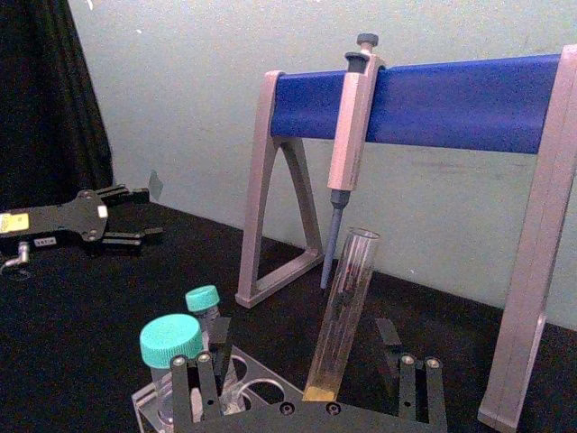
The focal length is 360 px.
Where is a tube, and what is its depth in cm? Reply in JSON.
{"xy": [343, 311], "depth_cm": 18.3}
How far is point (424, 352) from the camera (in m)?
0.35
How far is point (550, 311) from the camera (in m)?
0.38
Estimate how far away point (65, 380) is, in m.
0.33
